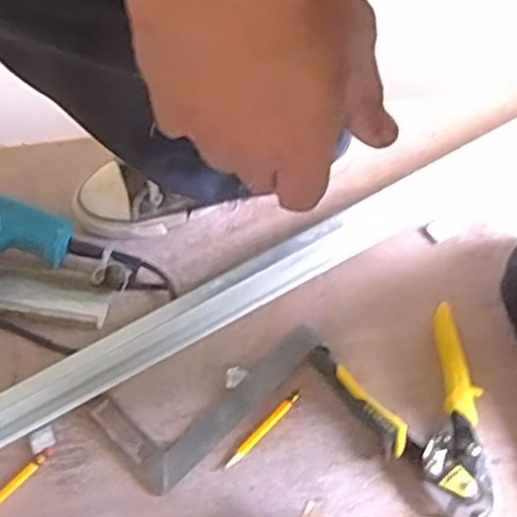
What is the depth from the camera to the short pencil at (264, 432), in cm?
61.5
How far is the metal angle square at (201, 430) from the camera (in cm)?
63.8
